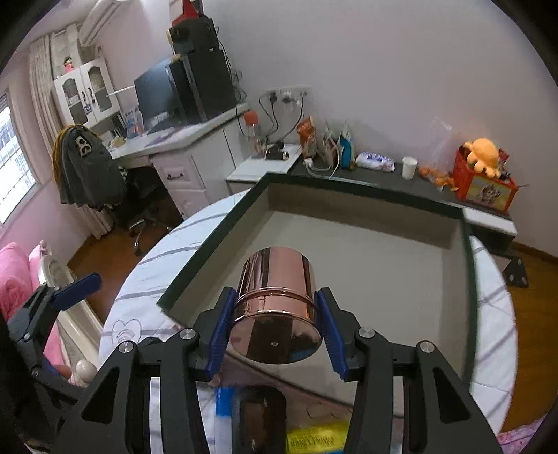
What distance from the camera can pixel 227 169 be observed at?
102.3 cm

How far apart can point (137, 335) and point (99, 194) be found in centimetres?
109.9

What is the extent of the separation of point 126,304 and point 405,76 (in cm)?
117.3

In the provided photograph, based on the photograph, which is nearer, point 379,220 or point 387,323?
point 387,323

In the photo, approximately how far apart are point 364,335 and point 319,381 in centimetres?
12.0

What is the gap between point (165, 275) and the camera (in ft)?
0.894

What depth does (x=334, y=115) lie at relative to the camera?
2.976ft

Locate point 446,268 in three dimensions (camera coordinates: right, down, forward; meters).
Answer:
(0.205, 0.035, 0.195)

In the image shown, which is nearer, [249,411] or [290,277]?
[290,277]

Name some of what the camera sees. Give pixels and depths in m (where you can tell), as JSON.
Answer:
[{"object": "big shallow box", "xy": [467, 272]}, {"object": "shiny copper cup", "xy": [276, 314], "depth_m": 0.088}]

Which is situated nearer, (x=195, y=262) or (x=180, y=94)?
(x=195, y=262)

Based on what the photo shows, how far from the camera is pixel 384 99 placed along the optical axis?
733 mm

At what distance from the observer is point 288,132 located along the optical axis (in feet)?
3.545

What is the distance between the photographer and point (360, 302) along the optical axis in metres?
0.201

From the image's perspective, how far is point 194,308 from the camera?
21.7cm

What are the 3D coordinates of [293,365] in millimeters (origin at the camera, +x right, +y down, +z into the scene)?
(16, 114, 170)

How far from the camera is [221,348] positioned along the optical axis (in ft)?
0.266

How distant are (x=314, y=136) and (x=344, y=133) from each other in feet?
0.632
